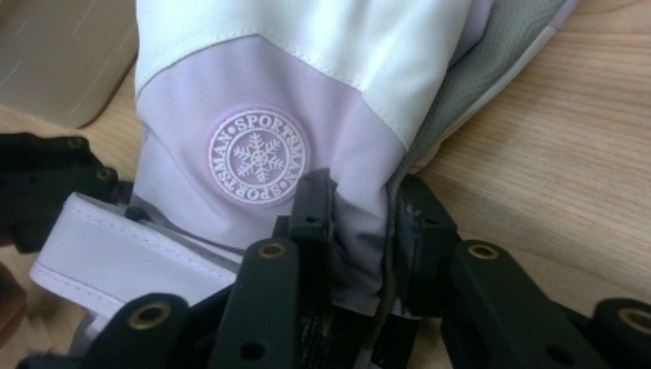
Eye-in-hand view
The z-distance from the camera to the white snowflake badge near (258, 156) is 8.7 cm.
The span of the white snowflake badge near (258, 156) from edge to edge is 2.4 cm.
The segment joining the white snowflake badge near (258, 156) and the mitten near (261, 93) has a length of 1.6 cm.
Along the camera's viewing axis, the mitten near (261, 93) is 8.4 cm out.
